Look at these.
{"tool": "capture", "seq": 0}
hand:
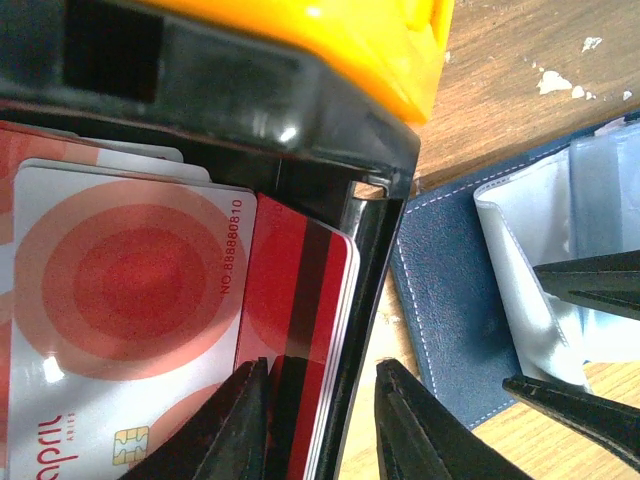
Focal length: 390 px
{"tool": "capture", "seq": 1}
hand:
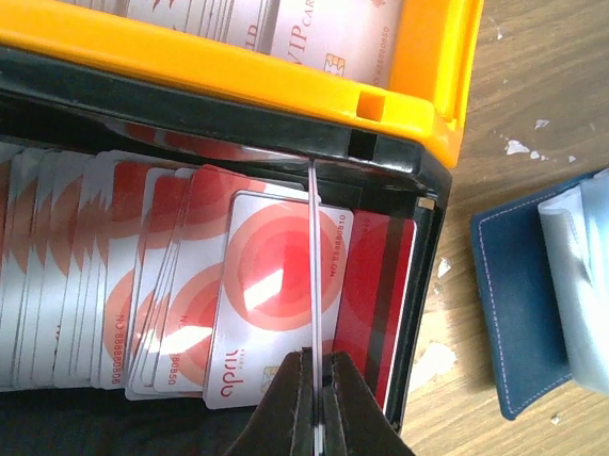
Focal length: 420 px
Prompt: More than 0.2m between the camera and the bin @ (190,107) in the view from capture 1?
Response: no

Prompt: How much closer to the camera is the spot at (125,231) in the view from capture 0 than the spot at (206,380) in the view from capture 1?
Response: 0.076m

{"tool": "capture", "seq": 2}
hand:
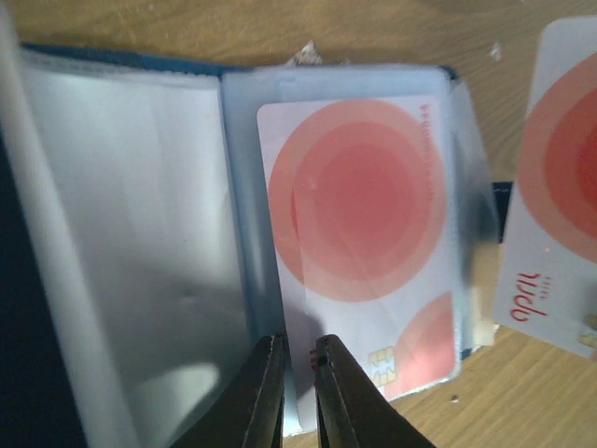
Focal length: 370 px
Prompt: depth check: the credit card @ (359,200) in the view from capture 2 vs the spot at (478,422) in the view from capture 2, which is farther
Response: the spot at (478,422) in the view from capture 2

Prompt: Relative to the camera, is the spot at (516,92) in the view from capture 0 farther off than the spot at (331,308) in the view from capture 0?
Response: yes

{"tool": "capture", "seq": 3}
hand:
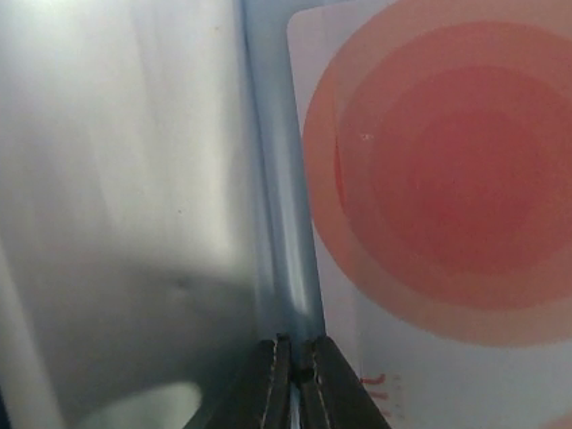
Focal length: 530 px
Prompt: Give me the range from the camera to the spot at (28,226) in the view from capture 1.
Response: 0.147m

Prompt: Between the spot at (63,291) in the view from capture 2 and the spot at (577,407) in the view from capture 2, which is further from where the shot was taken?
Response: the spot at (577,407) in the view from capture 2

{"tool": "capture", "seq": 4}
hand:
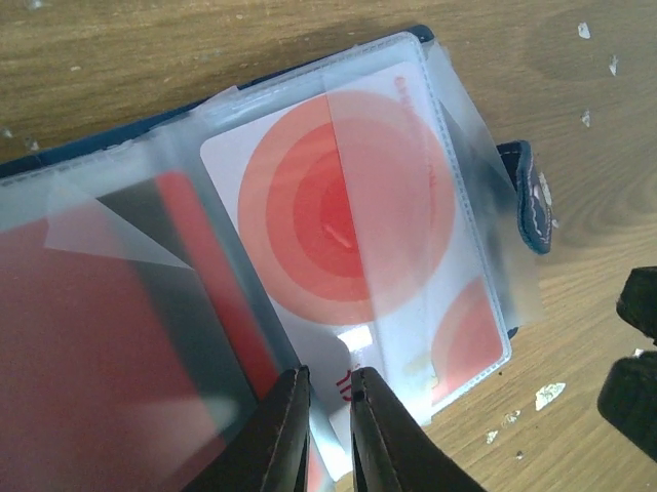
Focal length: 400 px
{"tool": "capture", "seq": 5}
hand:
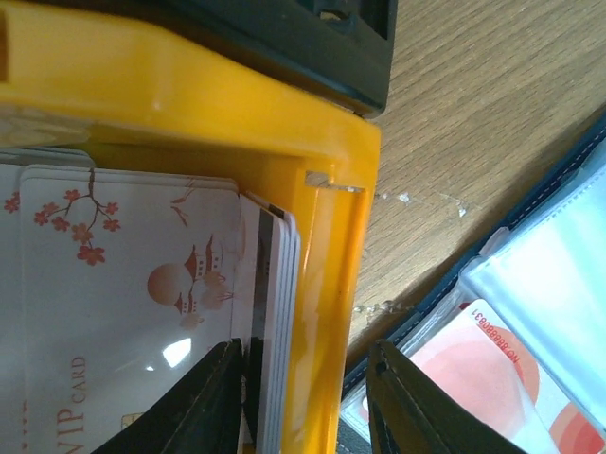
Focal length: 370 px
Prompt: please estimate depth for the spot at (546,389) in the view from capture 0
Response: 0.122m

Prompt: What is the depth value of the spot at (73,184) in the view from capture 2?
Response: 0.076m

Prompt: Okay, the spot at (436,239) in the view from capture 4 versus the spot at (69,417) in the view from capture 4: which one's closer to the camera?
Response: the spot at (69,417) in the view from capture 4

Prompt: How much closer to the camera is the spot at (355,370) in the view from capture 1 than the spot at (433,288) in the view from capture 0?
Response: 0.057m

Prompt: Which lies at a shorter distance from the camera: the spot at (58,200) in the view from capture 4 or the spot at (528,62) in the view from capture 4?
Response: the spot at (58,200) in the view from capture 4

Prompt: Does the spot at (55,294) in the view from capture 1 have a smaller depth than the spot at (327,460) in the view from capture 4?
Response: no

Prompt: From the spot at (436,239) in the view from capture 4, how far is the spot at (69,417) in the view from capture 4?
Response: 0.086m

